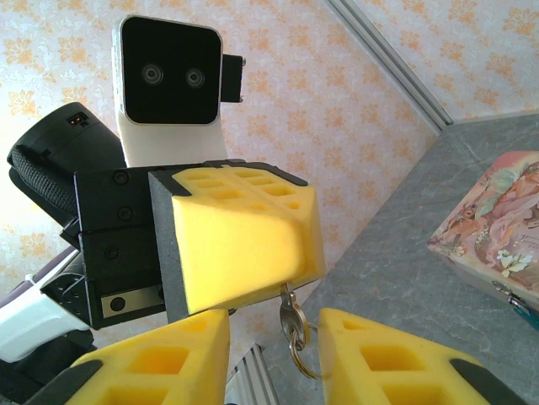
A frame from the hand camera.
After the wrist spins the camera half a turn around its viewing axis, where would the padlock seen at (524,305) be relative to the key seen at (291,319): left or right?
Left.
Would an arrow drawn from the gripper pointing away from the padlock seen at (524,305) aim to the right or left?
Left.
